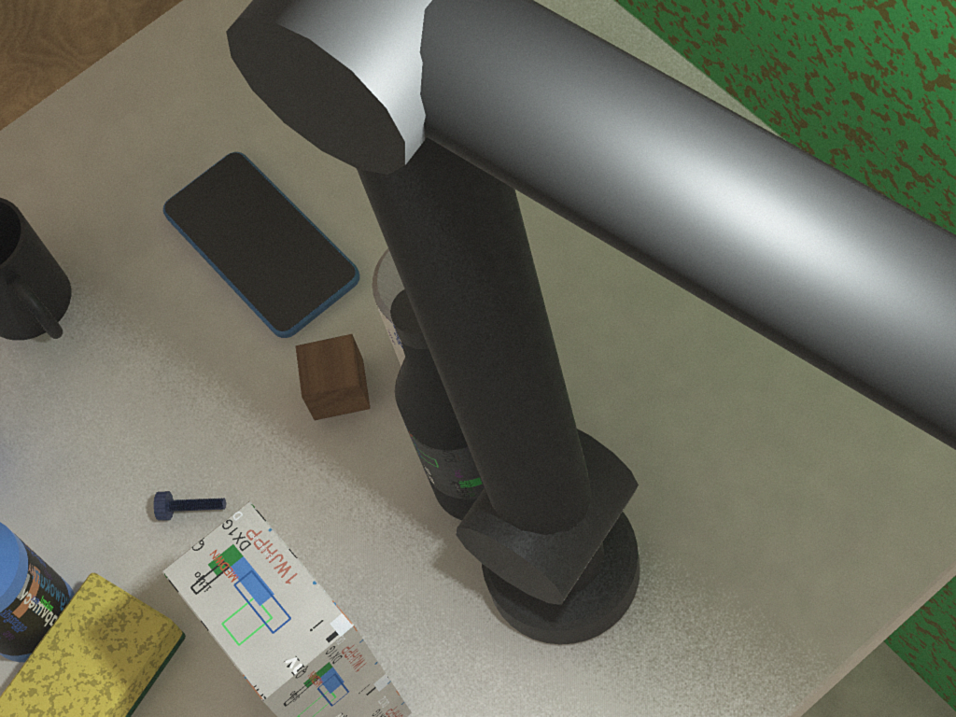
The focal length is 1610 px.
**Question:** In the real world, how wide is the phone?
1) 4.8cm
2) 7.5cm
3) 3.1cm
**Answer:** 2) 7.5cm

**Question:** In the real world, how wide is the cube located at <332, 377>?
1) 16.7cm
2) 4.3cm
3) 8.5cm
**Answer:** 2) 4.3cm

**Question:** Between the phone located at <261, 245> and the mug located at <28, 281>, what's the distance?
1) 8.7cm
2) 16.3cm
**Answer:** 2) 16.3cm

